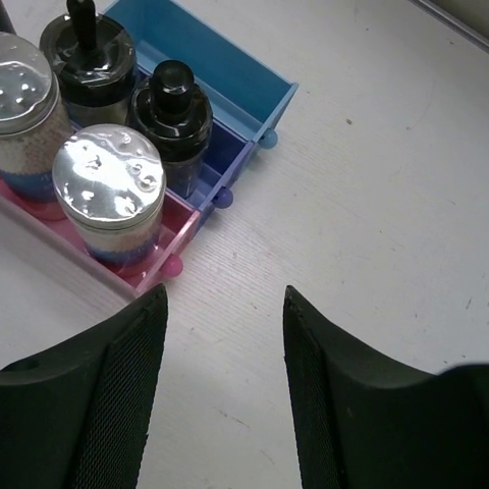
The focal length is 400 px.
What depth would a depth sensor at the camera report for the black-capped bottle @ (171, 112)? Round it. 26 centimeters.
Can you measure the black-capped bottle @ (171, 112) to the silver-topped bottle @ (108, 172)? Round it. 7 centimeters.
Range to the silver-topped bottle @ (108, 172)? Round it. 21 centimeters.
